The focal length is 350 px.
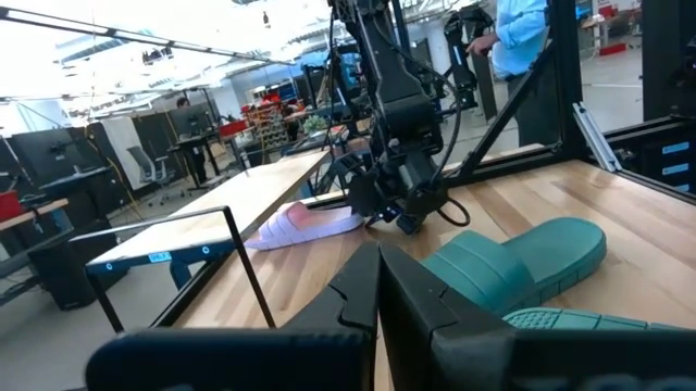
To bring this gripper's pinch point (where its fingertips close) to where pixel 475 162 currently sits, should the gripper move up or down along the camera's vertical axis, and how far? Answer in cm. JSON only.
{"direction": "up", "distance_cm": 9.5}

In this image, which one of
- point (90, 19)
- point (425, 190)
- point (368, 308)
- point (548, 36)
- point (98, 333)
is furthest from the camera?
point (90, 19)

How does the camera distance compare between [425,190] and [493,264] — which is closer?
[493,264]

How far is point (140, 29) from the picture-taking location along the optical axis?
408.5cm

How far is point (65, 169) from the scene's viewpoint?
11.713 ft

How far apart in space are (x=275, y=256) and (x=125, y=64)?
4.62 meters

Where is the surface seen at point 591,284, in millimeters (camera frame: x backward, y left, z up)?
(-365, -252, -89)

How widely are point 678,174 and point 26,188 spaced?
4369 mm

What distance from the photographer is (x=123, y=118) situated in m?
4.05

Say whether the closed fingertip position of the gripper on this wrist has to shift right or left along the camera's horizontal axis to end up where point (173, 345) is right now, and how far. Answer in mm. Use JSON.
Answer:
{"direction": "left", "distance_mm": 28}

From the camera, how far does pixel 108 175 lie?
12.814 feet

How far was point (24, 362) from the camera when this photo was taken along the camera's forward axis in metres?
2.17

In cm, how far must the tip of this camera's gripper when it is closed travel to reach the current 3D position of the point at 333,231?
56.7

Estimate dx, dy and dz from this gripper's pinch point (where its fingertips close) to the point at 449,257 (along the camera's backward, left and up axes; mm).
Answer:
(-273, -98, -45)

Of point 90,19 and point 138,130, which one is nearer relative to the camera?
point 90,19

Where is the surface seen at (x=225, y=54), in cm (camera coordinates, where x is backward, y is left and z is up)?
(-438.0, 156.0, 180.3)

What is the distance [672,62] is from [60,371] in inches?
114.49

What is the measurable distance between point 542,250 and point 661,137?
0.52 meters

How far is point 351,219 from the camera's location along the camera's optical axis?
672 mm

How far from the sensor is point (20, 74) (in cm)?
358.4

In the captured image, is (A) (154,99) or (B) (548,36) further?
(A) (154,99)

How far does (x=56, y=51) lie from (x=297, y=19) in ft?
8.90

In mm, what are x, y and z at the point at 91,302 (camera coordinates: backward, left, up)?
(-2841, 2109, -847)

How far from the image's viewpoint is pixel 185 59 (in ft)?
14.10

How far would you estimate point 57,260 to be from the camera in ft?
9.18

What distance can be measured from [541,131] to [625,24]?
4.38 meters

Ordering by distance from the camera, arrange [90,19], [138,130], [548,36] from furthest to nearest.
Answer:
[138,130], [90,19], [548,36]
